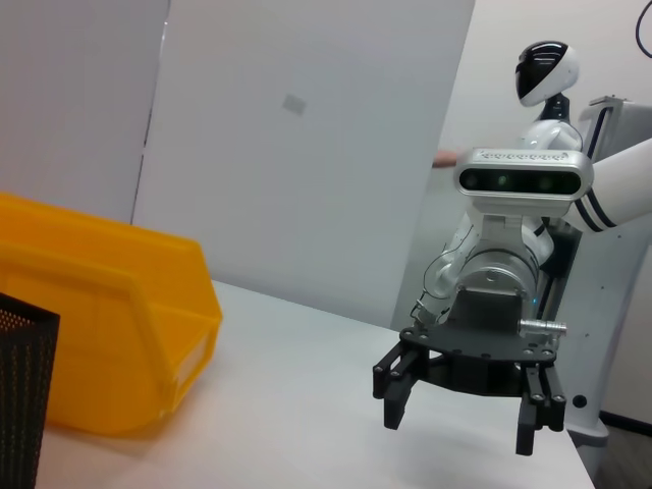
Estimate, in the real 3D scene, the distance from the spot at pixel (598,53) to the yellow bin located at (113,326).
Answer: 245.4 centimetres.
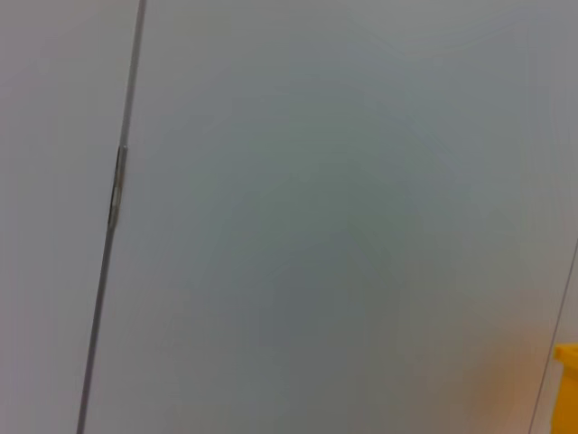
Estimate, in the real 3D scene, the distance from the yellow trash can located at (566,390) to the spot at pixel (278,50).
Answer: 31.4 centimetres.
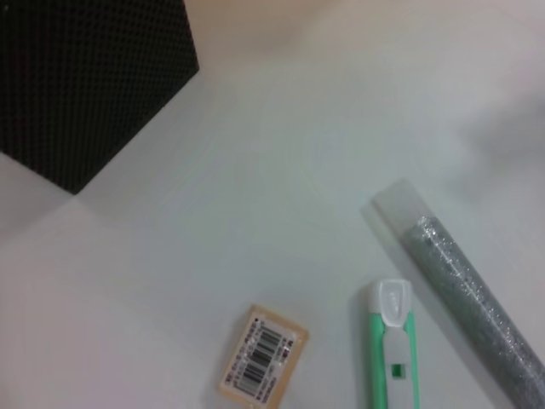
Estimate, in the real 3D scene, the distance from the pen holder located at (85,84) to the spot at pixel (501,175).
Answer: 15.7 centimetres.
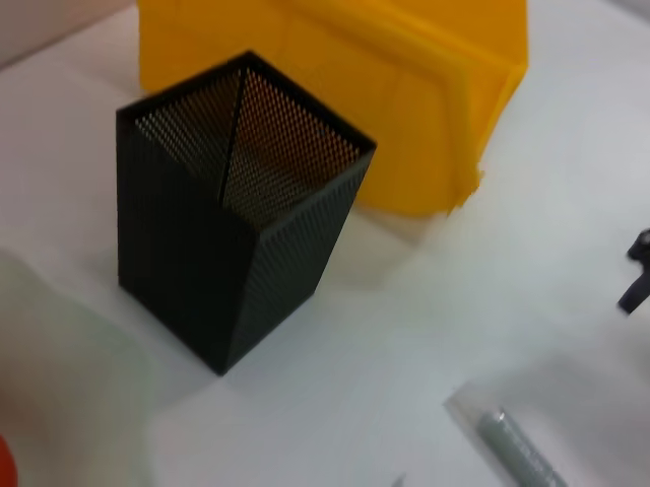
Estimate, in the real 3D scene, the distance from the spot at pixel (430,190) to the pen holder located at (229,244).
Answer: 15.9 centimetres.
